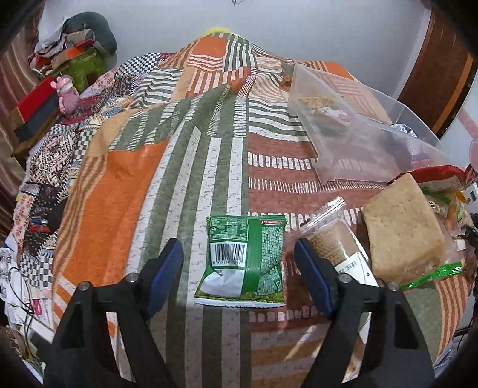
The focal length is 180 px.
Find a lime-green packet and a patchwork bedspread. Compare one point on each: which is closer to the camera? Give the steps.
Lime-green packet: pixel (243, 274), depth ~ 9.6 cm
Patchwork bedspread: pixel (191, 135), depth ~ 18.0 cm
Compare the depths: 9.6 < 18.0
Answer: lime-green packet
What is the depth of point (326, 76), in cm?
20.8
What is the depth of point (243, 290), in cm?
9.6
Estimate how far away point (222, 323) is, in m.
0.096
